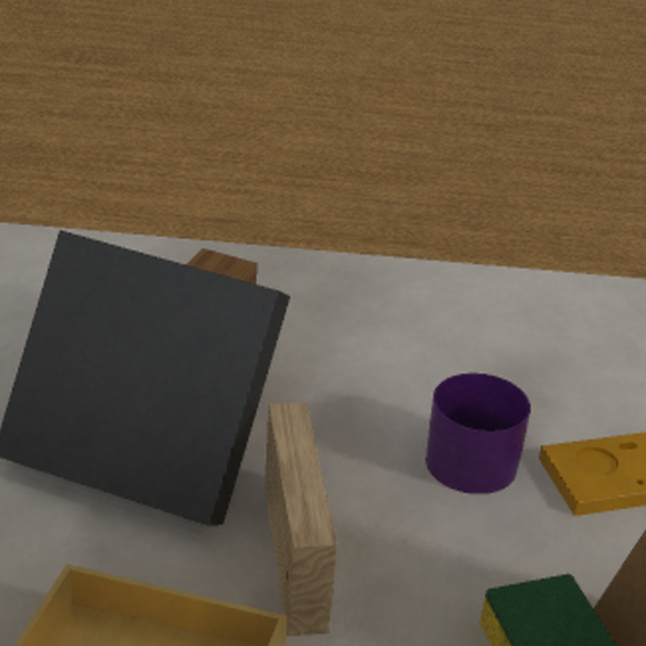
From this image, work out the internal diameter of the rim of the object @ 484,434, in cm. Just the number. 6.6
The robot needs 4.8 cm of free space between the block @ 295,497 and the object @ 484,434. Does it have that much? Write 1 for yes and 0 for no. 1
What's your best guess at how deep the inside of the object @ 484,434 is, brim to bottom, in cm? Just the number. 5.3
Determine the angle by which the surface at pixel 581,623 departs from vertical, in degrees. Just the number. 90
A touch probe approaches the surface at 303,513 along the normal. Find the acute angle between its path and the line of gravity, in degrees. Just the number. 0
